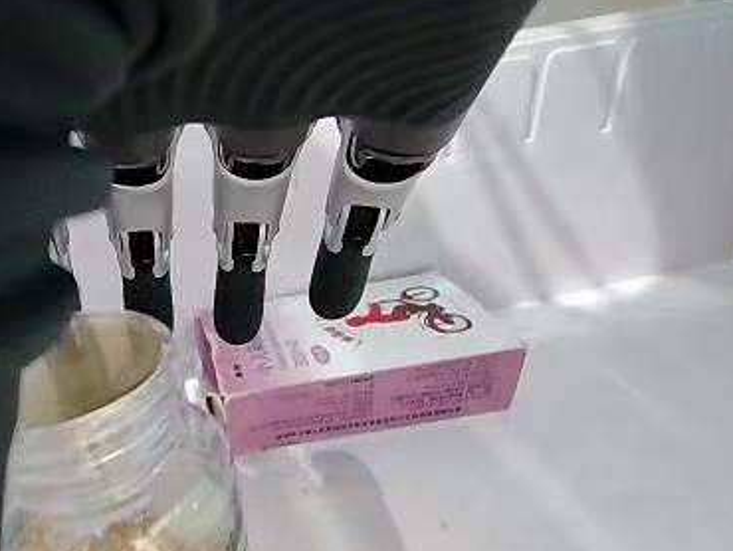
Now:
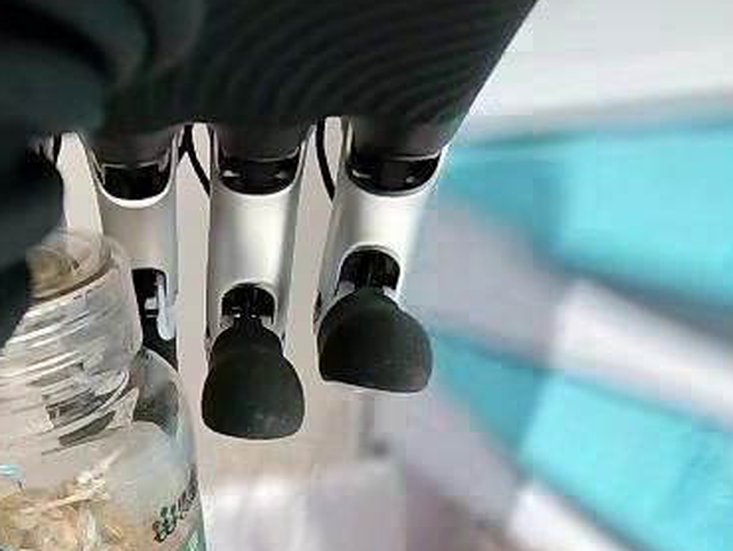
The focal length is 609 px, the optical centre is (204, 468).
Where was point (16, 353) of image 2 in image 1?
moved
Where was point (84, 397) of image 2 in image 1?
moved
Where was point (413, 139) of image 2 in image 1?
on the gripper
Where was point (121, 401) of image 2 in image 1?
moved
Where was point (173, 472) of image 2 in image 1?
moved
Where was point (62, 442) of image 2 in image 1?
moved
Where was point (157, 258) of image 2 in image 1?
moved
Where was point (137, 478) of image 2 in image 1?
moved
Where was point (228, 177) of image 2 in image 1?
on the gripper
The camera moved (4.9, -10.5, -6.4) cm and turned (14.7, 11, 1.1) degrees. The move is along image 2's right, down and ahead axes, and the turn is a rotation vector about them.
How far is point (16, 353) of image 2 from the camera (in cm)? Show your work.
In image 1: it moved, so can't triangulate
Estimated depth ≈ 8.6 cm
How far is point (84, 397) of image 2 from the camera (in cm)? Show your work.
In image 1: it moved, so can't triangulate
Estimated depth ≈ 9.5 cm
